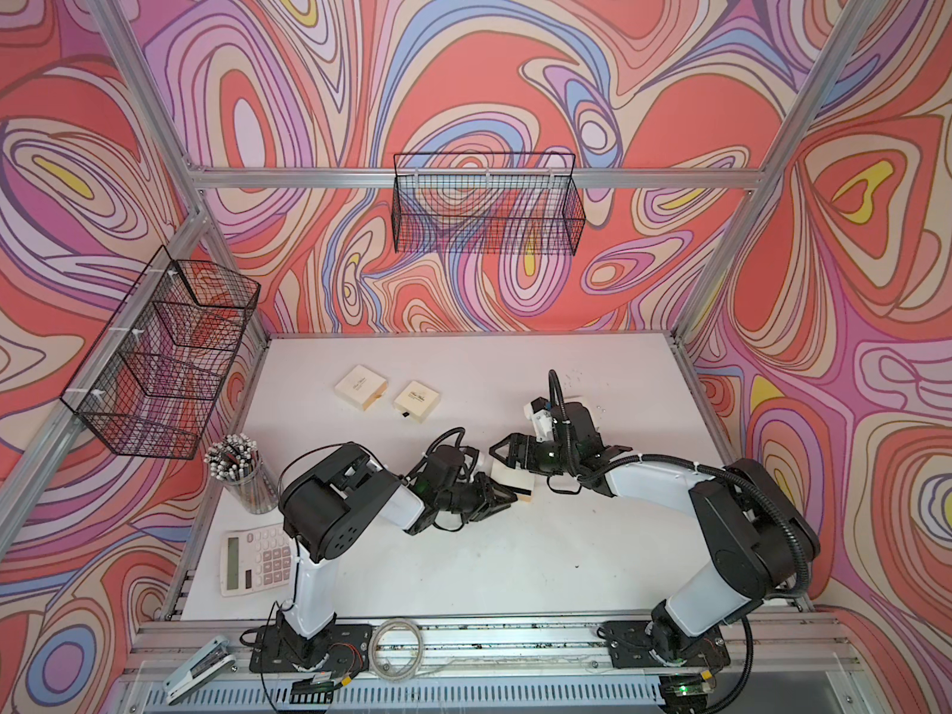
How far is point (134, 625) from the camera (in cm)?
75.8
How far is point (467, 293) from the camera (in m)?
1.164
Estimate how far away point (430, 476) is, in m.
0.770
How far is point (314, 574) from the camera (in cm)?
54.7
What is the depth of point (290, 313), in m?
1.198
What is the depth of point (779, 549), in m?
0.466
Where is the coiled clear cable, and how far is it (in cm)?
(416, 633), 74.6 cm
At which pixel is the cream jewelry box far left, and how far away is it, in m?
(362, 386), 1.065 m
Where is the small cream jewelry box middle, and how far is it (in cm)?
(416, 400), 104.3 cm
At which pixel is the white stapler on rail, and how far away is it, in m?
(216, 658), 0.710 m
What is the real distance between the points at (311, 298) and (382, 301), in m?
0.187
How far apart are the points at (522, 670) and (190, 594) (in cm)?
61.3
